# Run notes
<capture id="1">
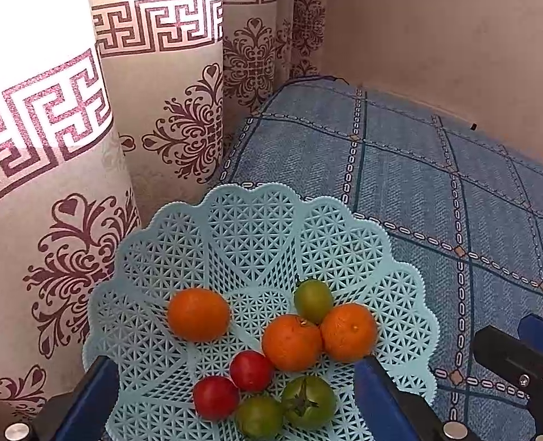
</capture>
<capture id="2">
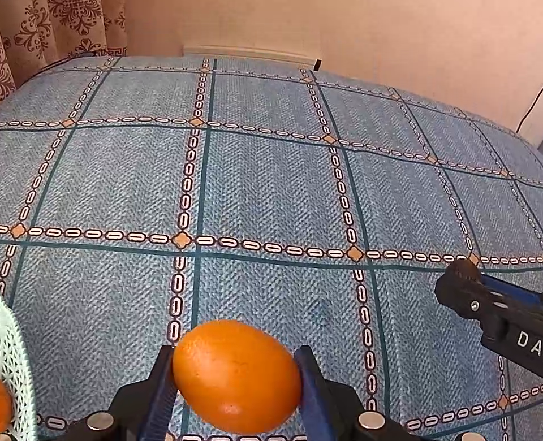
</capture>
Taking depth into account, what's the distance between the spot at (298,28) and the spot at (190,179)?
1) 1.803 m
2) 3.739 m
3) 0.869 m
3
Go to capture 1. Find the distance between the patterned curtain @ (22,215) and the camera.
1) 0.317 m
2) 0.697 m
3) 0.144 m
3
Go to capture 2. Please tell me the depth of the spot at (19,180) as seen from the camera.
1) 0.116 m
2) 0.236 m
2
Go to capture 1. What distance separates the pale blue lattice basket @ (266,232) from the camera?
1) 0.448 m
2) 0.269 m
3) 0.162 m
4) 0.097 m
2
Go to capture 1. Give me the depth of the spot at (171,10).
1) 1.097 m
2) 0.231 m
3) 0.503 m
2
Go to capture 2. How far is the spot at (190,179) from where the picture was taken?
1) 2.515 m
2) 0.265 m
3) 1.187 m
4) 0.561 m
2
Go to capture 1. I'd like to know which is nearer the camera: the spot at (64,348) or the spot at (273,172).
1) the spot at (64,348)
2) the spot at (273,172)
1
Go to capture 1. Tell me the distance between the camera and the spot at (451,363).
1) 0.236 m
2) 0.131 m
1
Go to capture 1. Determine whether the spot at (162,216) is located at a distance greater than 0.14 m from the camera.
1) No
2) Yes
2
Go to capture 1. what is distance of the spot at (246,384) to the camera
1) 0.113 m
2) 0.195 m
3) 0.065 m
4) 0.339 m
2
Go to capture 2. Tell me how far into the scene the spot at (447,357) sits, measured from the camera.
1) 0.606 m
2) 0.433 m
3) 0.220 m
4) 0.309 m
3
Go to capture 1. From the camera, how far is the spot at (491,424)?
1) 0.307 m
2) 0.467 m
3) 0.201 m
3
